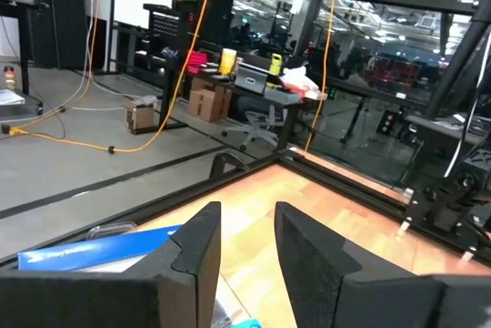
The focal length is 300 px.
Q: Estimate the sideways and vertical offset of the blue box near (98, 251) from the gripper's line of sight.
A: 12.8 cm to the left, then 11.8 cm down
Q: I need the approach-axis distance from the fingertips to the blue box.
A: Around 14.3 cm
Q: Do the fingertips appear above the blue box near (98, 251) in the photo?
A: Yes
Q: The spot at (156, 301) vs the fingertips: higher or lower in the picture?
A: Lower
